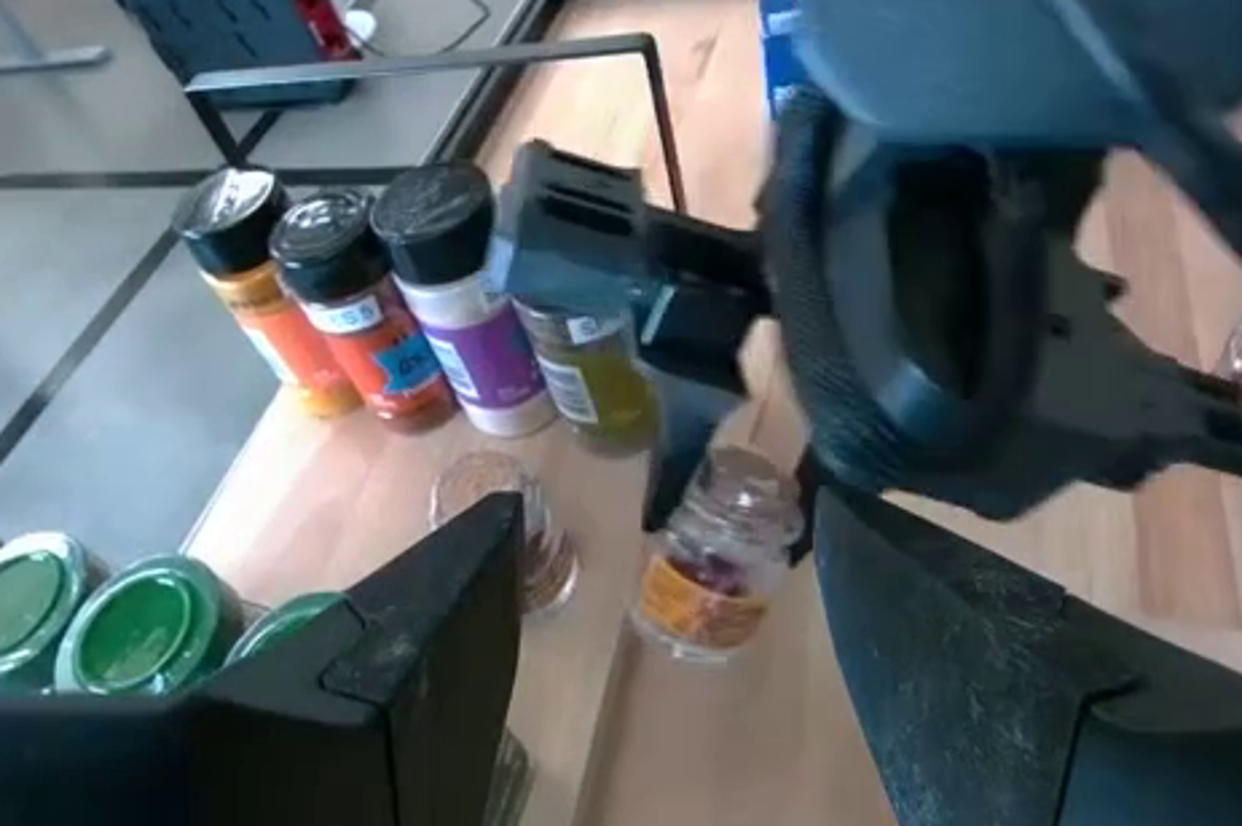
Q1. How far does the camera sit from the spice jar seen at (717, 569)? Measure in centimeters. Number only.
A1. 24.3

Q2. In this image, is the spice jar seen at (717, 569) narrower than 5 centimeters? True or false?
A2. true

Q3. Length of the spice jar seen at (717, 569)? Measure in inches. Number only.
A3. 2.5

